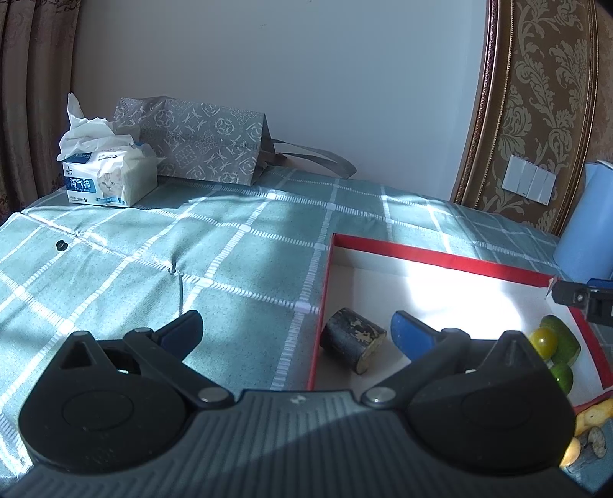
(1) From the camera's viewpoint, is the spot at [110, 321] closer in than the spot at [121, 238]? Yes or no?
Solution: yes
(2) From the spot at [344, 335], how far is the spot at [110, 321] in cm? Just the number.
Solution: 18.0
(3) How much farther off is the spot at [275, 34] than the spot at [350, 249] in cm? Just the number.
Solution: 27.6
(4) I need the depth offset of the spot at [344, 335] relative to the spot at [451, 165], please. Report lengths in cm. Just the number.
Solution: -44.2
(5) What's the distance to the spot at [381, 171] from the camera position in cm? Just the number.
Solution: 67.6
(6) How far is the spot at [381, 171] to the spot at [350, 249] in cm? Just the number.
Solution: 45.9
